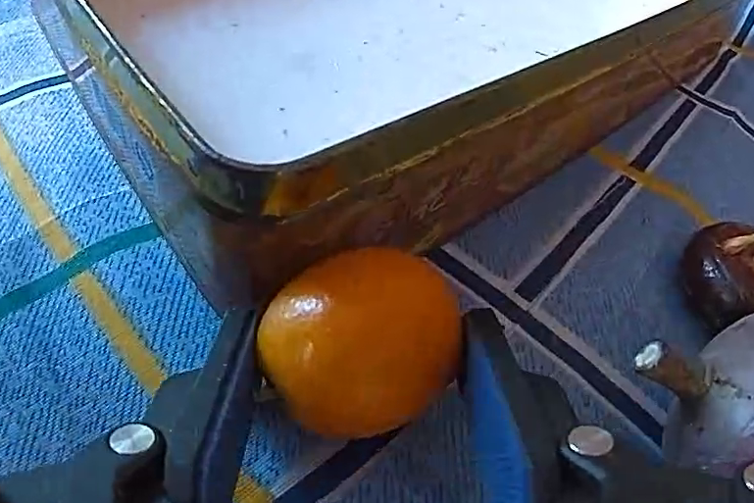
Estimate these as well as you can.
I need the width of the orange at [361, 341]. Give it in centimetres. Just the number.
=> 3.7
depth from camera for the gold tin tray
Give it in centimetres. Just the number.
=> 12.6
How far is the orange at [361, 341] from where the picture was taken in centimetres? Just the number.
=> 10.1
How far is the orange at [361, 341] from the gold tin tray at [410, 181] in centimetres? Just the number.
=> 3.8
